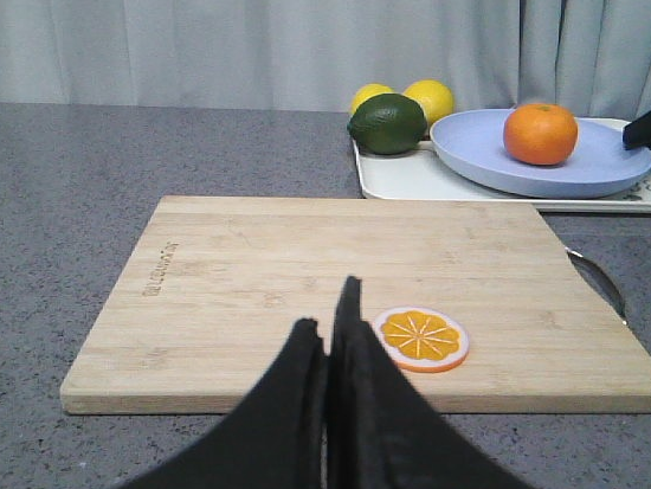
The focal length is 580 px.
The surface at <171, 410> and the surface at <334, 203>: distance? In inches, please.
9.8
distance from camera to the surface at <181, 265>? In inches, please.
16.4
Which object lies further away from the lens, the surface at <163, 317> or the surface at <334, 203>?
surface at <334, 203>
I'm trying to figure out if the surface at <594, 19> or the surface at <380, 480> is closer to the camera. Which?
surface at <380, 480>
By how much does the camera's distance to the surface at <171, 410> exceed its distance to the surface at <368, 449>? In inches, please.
9.3
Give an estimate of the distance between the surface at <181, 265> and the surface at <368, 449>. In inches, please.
14.0
